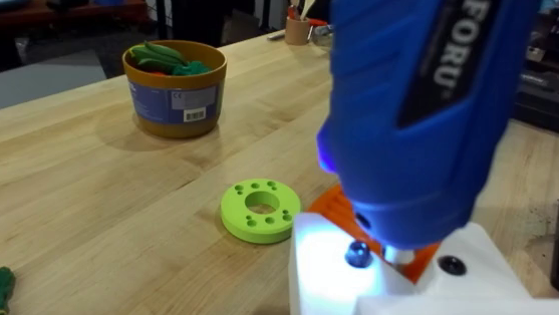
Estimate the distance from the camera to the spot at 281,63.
About 0.751 m
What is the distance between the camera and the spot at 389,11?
About 0.067 m
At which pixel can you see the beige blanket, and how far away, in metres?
Beige blanket not visible
